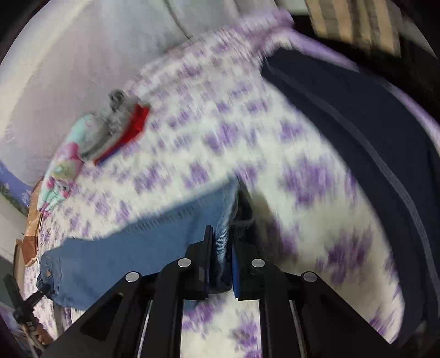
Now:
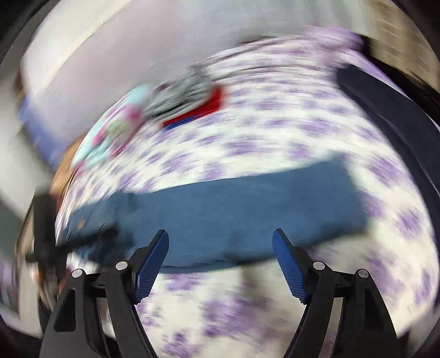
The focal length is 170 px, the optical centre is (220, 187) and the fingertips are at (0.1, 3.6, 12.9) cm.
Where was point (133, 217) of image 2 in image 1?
[80, 262]
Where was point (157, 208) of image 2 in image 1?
[92, 253]
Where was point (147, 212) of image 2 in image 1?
[87, 256]
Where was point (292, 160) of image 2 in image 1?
[188, 191]
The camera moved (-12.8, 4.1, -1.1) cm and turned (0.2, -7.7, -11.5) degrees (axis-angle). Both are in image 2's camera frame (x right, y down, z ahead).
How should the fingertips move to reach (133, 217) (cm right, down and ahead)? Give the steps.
In image 1: (80, 262)
Lens distortion: too large to triangulate
Estimated depth ≈ 28.5 cm
Right of the camera ≈ -16.2 cm
Down from the camera ≈ 5.6 cm
From the fingertips = (right, down, depth) - fingertips = (-16.2, 5.6, 28.5) - (0.1, 3.6, 12.9) = (-16.3, 2.0, 15.6) cm
Between the fingers? no
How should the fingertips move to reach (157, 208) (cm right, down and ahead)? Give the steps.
In image 1: (92, 253)
Lens distortion: too large to triangulate
Estimated depth ≈ 27.8 cm
Right of the camera ≈ -11.0 cm
Down from the camera ≈ 3.6 cm
From the fingertips = (right, down, depth) - fingertips = (-11.0, 3.6, 27.8) - (0.1, 3.6, 12.9) = (-11.1, 0.0, 14.9) cm
Between the fingers? no
